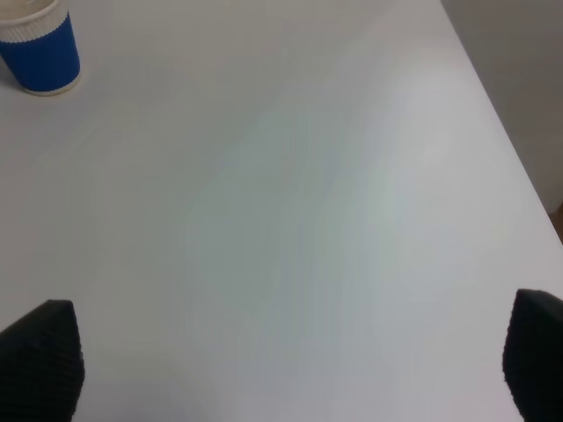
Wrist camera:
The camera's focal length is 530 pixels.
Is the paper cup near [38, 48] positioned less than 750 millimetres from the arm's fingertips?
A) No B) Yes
B
